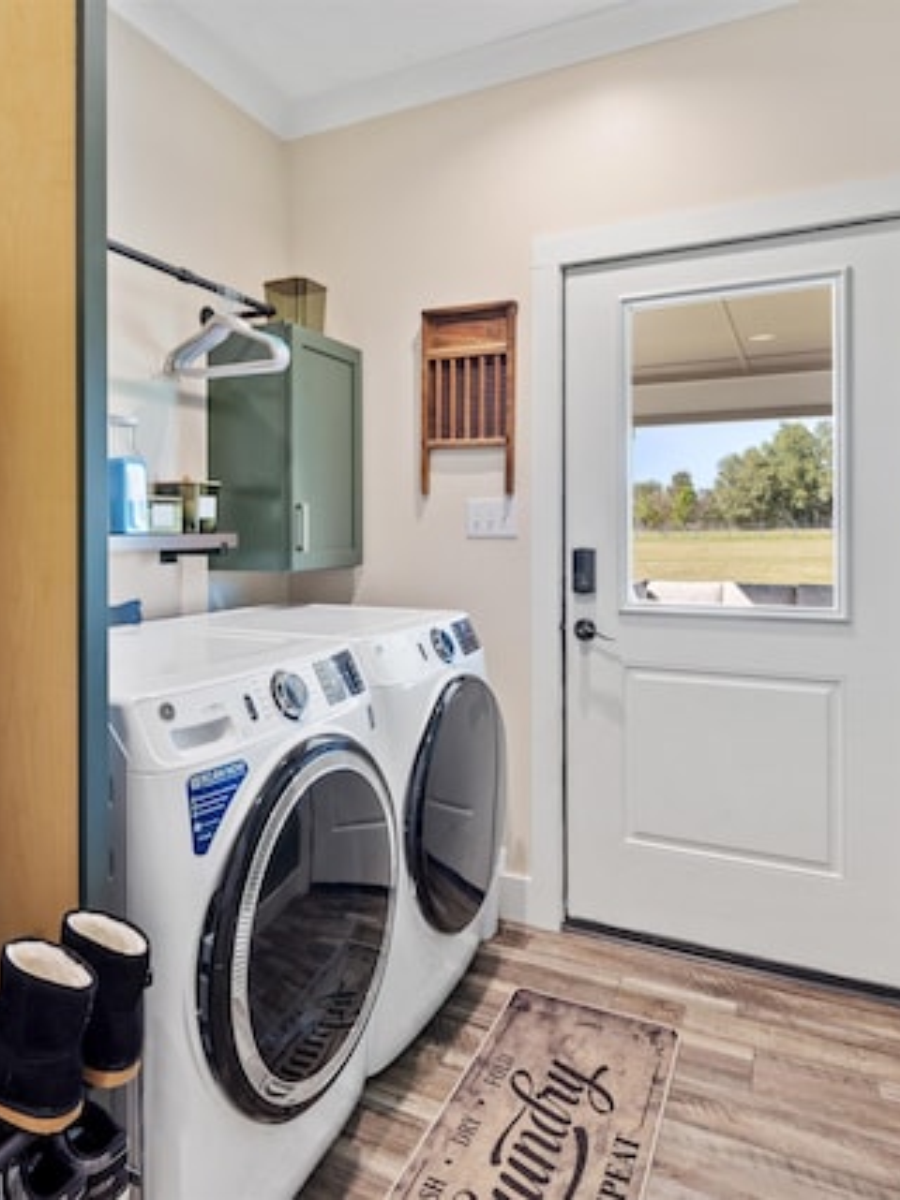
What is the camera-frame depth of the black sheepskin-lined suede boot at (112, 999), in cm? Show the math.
Opposite edges: (90, 909), (122, 1086)
Physical size parallel to the image plane ≈ 20.0 cm
Size in the image = √((122 − 90)² + (1086 − 909)²) = 180 px
Focal length ≈ 830 px
Distance = focal length × physical size / size in the image = 830 × 20.0 / 180 = 92.2 cm
